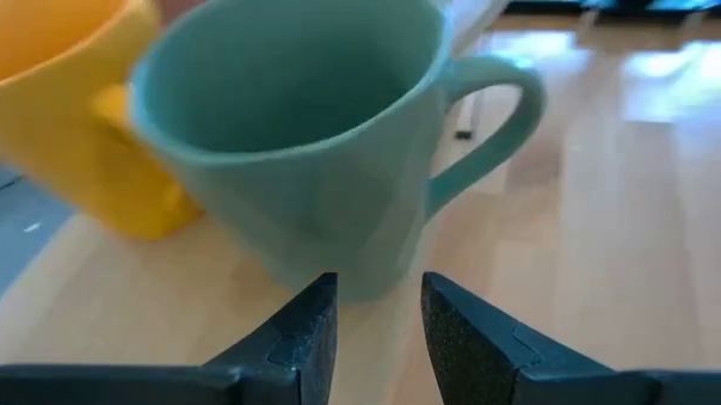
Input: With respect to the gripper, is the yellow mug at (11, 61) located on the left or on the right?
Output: left
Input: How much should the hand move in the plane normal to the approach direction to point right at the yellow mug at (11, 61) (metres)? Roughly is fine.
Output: left by 0.15m and up by 0.06m
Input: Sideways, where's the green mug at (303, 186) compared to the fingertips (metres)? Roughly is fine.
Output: left by 0.02m
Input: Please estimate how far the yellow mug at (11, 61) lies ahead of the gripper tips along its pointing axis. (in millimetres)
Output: 77mm
